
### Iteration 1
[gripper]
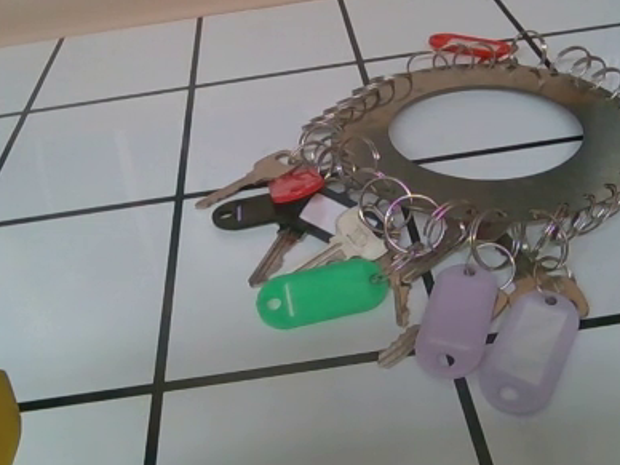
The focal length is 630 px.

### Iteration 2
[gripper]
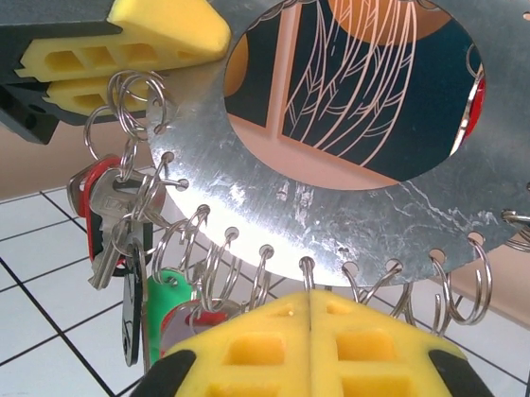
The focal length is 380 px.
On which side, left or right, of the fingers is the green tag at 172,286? left
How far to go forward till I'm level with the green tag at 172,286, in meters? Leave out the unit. 0.03
